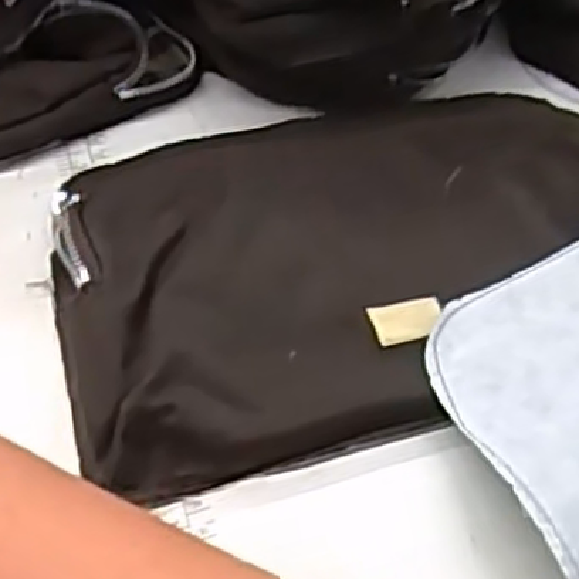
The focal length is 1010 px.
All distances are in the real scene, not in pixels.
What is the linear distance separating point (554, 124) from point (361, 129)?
8.8 cm

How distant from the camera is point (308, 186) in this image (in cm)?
42.0

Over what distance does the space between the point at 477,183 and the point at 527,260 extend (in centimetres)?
5.4

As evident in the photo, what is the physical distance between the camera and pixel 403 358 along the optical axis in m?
0.369

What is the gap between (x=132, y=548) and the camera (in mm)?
272

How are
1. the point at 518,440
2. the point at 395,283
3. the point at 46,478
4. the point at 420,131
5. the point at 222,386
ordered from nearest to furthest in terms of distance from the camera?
the point at 46,478, the point at 518,440, the point at 222,386, the point at 395,283, the point at 420,131

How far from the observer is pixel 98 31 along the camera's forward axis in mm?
460

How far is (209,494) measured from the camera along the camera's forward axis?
0.345 m

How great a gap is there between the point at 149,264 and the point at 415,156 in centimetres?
13.1

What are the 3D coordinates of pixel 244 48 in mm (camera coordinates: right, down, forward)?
(-20, -108, 448)

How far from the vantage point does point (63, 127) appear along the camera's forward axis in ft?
1.515

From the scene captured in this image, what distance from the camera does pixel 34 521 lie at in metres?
0.270

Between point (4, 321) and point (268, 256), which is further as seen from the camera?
point (4, 321)

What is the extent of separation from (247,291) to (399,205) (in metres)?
0.085

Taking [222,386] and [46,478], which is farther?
[222,386]

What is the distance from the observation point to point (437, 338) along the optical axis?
36.7 cm

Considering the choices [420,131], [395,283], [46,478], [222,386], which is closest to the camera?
[46,478]

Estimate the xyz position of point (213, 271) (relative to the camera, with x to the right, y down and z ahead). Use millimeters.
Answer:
(-28, -7, 379)

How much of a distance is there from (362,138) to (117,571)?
242 mm

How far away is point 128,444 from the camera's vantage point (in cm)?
34.3

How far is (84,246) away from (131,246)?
0.059 feet

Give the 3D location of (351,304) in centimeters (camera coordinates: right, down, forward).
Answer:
(2.4, 0.5, 38.3)

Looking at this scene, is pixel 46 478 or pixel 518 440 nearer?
pixel 46 478
